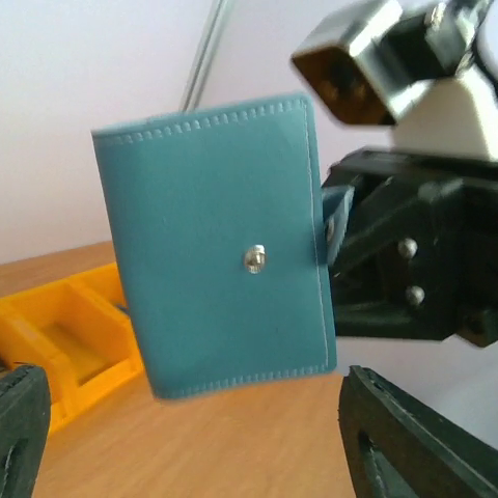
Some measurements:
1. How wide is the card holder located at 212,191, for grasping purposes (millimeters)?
81
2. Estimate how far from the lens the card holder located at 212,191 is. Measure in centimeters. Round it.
13
